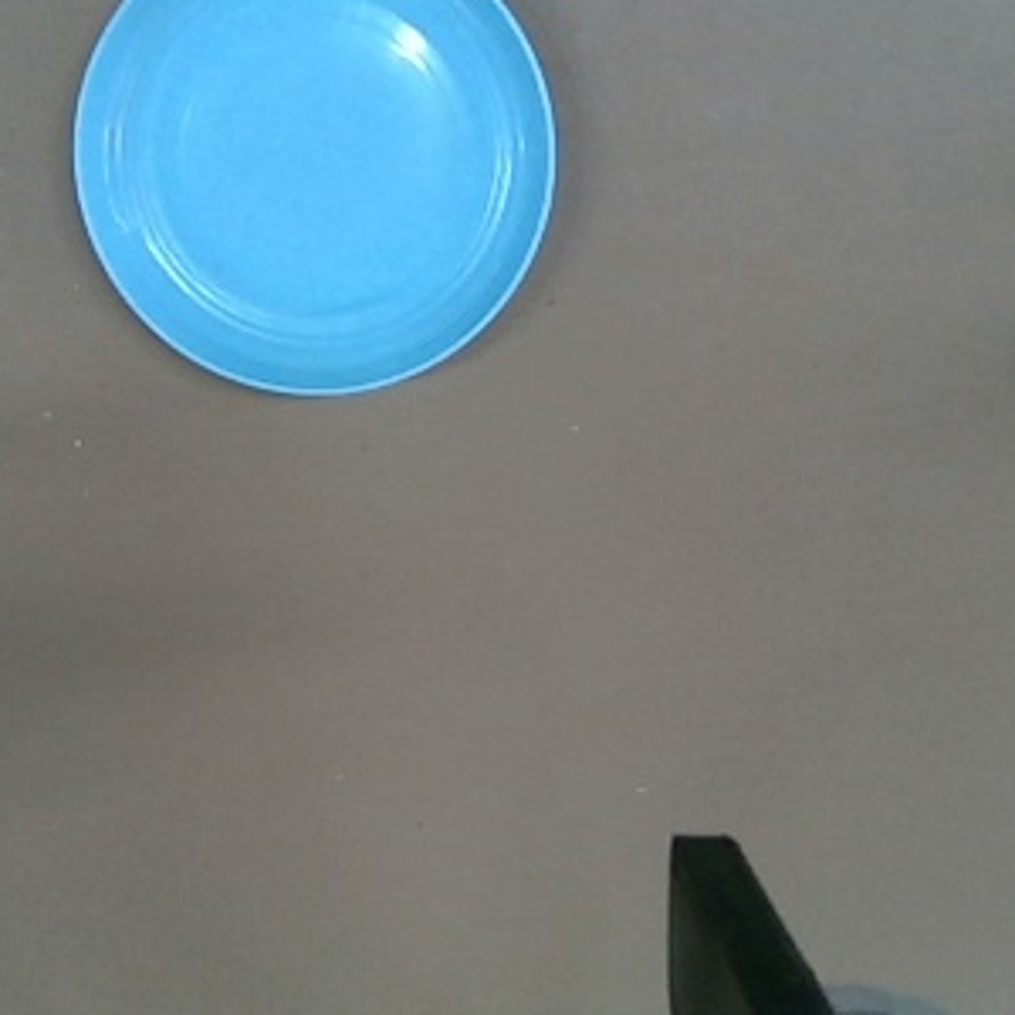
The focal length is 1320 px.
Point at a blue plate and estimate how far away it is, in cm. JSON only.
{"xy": [312, 116], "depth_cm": 54.9}
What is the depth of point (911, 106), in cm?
55.3
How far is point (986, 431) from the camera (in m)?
0.58
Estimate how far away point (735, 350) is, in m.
0.58
